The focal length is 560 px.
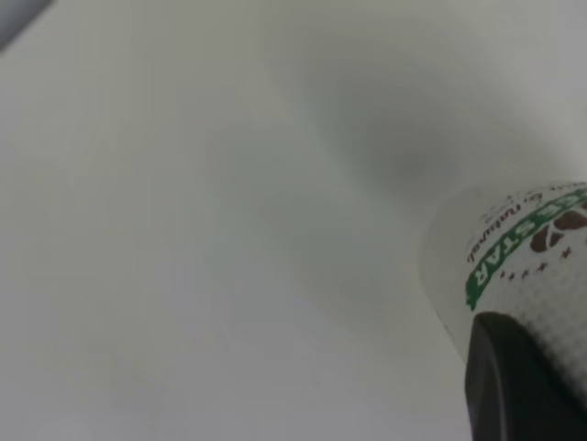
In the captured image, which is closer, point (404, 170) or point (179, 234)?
point (404, 170)

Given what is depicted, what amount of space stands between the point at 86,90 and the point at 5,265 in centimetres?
13.3

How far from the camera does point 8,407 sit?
396mm

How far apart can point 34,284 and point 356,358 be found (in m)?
0.222

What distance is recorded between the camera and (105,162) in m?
0.363

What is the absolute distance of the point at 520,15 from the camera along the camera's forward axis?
29.3 cm

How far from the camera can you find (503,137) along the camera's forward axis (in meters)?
0.302

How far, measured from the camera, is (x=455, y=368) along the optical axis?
0.320 m

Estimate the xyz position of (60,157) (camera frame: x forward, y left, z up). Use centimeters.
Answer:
(37.1, 15.6, 4.6)

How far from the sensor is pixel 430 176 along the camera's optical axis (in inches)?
12.34

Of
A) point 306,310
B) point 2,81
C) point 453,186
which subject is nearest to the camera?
point 453,186

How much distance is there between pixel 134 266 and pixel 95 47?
0.140 m

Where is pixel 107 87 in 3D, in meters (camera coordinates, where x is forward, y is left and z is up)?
(0.356, 0.121, 0.088)

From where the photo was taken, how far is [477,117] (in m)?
0.304

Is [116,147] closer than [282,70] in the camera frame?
No

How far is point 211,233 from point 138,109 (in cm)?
9.0

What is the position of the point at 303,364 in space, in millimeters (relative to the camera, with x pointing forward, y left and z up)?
(342, -2, -83)

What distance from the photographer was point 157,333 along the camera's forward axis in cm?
36.4

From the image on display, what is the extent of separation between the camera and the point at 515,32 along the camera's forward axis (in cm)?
29.5

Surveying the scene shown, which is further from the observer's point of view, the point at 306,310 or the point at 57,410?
the point at 57,410

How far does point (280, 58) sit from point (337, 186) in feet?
0.268

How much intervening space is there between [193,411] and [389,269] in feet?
0.512

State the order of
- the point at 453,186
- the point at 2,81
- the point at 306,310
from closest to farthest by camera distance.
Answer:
the point at 453,186 < the point at 306,310 < the point at 2,81
